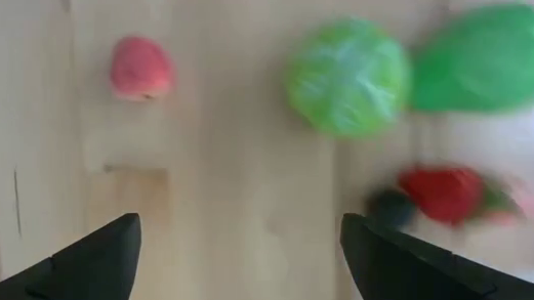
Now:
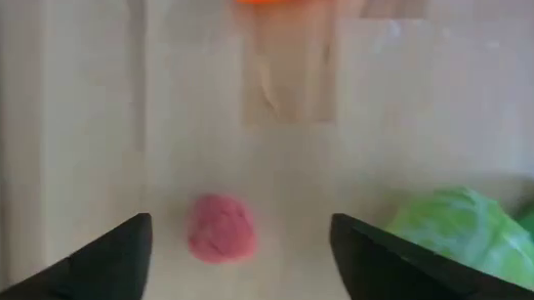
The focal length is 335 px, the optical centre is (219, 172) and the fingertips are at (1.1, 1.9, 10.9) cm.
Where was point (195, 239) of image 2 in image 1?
[115, 73]
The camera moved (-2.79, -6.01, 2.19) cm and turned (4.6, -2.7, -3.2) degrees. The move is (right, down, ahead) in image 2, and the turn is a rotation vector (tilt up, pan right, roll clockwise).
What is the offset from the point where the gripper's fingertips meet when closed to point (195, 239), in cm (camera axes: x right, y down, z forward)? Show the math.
Match in image 1: (115, 73)
Lens distortion: small
With the camera's turn undone = (115, 73) rotated by (-4.6, 2.7, 3.2) degrees = (139, 98)
Shift in y = 98 - 239 = -141 px
Pixels from centre = 98 - 172 = -74 px
Depth = (focal length * move down - pixels from centre * move ahead) / shift = (335 * (-6.01) - (-74) * 2.19) / (-141) = (-2013.35 - (-162.06)) / (-141) = -1851.29 / (-141) = 13.1 cm
Right of the camera = (x - centre x) * depth / focal length = (195 - 219) * 13.1 / 335 = -0.9 cm
Down from the camera = (y - centre y) * depth / focal length = (239 - 172) * 13.1 / 335 = 2.6 cm
Offset = (right, down, depth) - fingertips = (-0.9, 2.6, 13.1) - (1.1, 1.9, 10.9) = (-2.0, 0.7, 2.2) cm
If I closed now, would that point be between the fingertips? no
